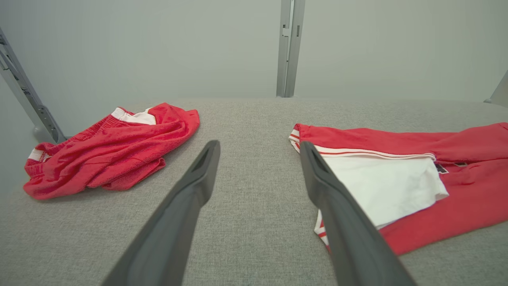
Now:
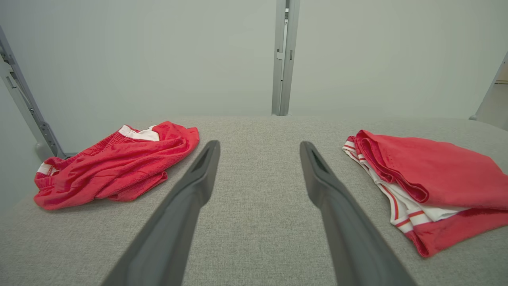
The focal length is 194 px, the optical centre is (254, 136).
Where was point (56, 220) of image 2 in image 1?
[47, 211]
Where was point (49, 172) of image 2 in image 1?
[41, 158]
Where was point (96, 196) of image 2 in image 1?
[87, 185]
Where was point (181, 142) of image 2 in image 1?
[179, 126]
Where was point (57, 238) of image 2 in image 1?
[48, 230]
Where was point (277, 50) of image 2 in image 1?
[283, 25]
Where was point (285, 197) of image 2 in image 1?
[294, 186]
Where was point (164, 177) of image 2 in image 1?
[161, 164]
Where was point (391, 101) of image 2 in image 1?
[403, 82]
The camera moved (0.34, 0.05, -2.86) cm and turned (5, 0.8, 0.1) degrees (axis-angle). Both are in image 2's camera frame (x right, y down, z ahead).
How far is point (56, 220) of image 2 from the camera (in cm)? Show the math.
Same point in image 1: (47, 211)
Lens distortion: too large to triangulate
Depth by eye ~ 23.2 cm
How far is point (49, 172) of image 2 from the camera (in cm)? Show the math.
Same point in image 1: (41, 158)
Lens distortion: too large to triangulate
Depth by eye ~ 31.3 cm
